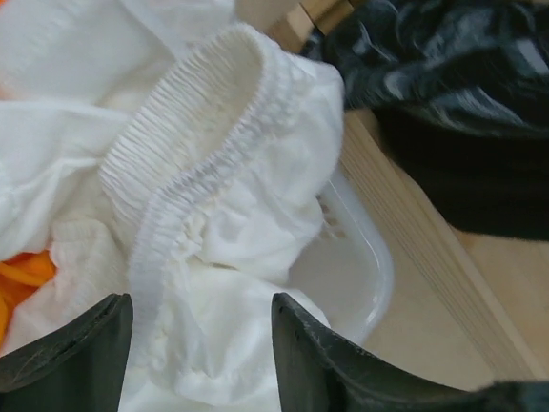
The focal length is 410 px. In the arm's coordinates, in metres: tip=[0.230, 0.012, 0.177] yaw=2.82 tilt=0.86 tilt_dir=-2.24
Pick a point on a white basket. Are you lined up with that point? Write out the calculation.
White basket: pixel (341, 272)
Going straight down, the gripper lands at: (126, 257)
Offset right in the picture: about 0.130 m
Offset up in the picture: about -0.006 m
Picture right, in the arm's axes = (cos(yaw), sin(yaw)) = (cos(2.82), sin(2.82)) = (-0.949, 0.316)
Picture up, in the arm's axes = (-sin(yaw), cos(yaw)) = (-0.316, -0.949)
Move = offset right * picture right + offset up * picture up = 0.130 * (-0.949, 0.316) + (-0.006) * (-0.316, -0.949) = (-0.121, 0.047) m
Target = tip + move = (0.230, 0.012) + (-0.121, 0.047) = (0.109, 0.059) m
Length of the move = sqrt((-0.121)^2 + 0.047^2) = 0.130 m
Lined up (within 0.02 m)? 0.130 >= 0.02, so no
